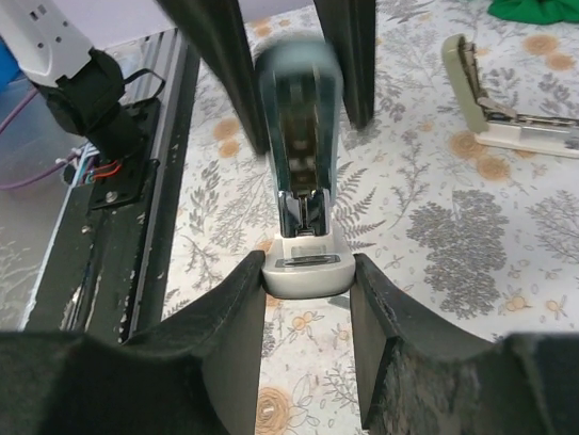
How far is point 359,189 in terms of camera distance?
0.438m

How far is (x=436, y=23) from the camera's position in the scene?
0.561 meters

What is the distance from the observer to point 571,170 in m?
0.379

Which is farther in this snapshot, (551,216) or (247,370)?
(551,216)

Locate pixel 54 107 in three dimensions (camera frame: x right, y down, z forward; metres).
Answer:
(-0.262, -0.123, 0.474)

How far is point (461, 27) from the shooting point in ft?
1.782

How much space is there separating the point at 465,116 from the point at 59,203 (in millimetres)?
513

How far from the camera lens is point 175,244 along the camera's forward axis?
1.536ft

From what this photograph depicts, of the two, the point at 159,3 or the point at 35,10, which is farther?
the point at 35,10

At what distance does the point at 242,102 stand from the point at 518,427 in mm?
104

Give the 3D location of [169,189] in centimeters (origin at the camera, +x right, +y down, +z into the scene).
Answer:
(-15.0, -3.5, 52.9)

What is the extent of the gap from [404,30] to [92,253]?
50.1cm

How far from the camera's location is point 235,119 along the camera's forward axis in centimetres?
56.4

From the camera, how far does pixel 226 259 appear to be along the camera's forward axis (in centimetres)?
43.7

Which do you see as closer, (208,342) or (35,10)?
(208,342)

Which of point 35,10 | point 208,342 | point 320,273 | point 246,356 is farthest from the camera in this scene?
point 35,10

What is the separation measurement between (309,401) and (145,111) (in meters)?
0.474

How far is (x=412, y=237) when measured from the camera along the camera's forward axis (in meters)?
0.389

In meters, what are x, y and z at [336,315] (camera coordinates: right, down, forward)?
(0.042, 0.086, 0.368)

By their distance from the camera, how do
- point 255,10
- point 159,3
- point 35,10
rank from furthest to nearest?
point 255,10 → point 35,10 → point 159,3

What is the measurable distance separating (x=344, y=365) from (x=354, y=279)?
9.43 inches

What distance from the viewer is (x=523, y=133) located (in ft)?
1.287

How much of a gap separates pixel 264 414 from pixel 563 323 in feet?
0.804
